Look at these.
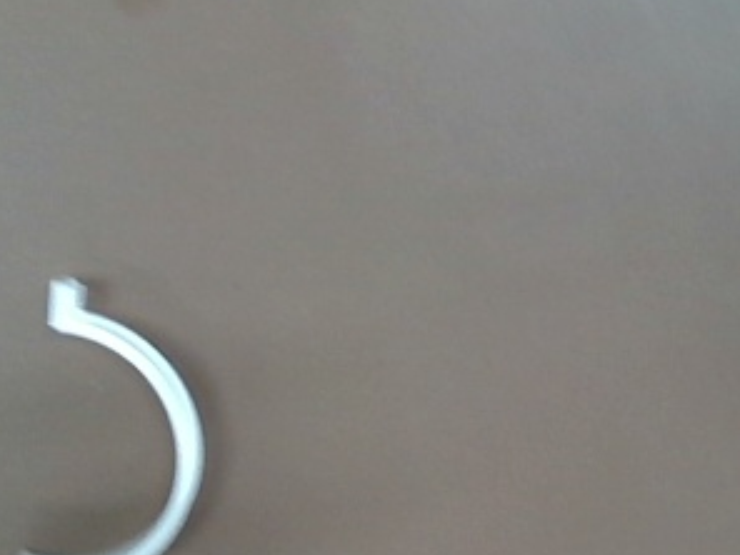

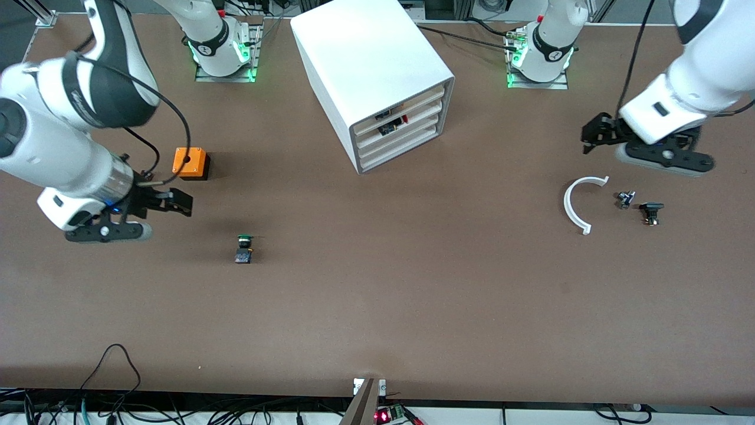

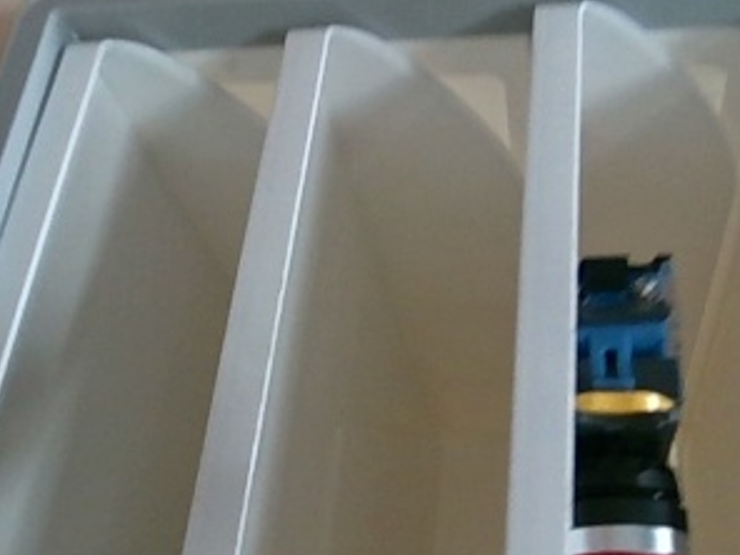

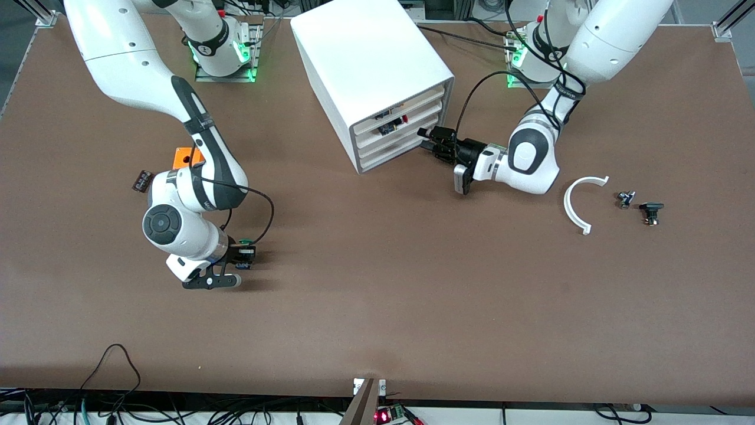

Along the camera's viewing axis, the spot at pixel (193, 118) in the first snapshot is 528mm out.
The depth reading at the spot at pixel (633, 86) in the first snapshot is 525mm.
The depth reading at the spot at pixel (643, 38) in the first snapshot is 521mm.
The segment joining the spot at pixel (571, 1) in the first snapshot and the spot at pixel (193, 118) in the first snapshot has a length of 211mm.
